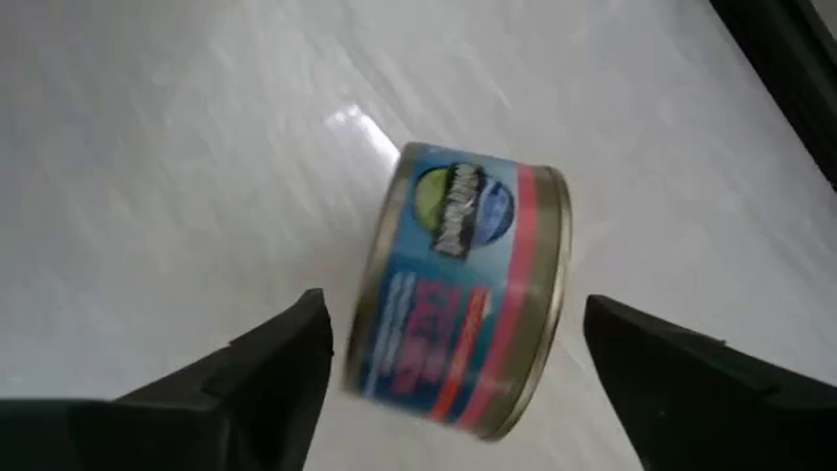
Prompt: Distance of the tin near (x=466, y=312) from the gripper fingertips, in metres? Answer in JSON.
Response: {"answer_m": 0.022}

